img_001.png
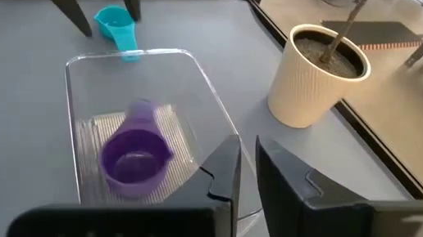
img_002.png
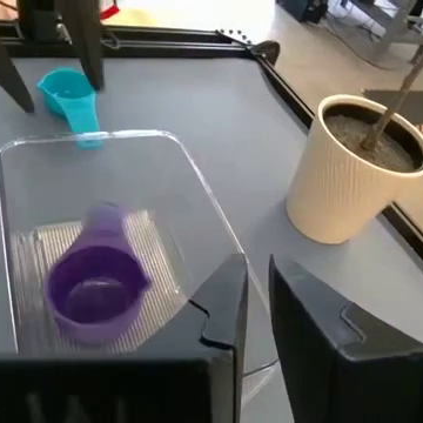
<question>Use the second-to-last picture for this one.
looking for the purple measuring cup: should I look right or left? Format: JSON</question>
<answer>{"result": "left"}</answer>
